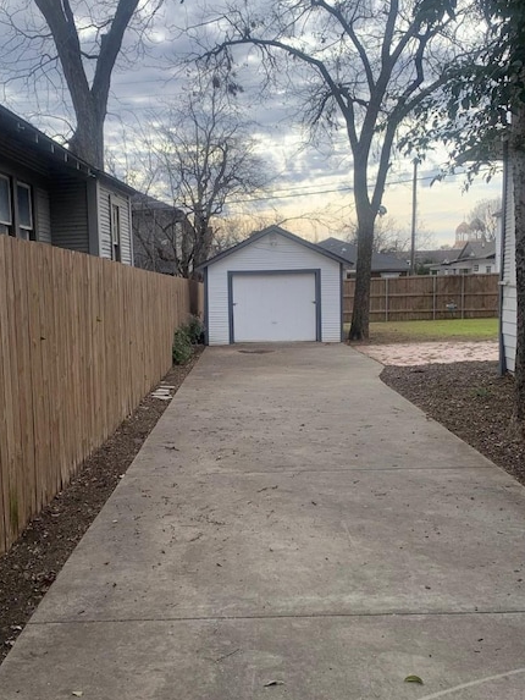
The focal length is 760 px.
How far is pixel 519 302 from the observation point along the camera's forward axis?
7553 millimetres

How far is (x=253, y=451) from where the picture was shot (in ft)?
24.4

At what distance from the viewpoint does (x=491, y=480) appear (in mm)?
6235

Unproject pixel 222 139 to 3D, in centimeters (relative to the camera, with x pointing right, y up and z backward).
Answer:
(-185, 977, -3565)

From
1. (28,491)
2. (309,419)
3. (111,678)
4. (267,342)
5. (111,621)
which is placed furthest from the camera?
(267,342)

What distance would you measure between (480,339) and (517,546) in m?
19.3

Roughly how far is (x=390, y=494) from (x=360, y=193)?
19.0 metres

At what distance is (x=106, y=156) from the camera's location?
124 ft

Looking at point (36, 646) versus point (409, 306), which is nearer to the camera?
point (36, 646)

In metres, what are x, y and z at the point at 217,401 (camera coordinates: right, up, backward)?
(-0.65, -0.75, -10.96)

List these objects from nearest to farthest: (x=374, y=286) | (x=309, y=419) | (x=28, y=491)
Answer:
(x=28, y=491) < (x=309, y=419) < (x=374, y=286)

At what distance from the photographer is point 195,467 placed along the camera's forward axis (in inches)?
269

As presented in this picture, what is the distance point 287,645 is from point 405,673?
55 cm

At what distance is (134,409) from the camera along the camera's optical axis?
10.0m

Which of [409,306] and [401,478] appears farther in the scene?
[409,306]

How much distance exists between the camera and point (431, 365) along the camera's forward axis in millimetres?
15216

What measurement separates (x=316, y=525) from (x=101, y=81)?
17.5m

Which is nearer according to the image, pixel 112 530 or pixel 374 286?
pixel 112 530

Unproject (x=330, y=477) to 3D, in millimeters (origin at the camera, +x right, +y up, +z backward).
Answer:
(578, -1084, -6425)

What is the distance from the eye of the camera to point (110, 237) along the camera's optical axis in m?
17.7

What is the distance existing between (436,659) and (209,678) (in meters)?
0.98

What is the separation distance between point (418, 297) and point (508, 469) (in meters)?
30.1

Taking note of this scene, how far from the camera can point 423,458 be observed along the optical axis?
7046mm
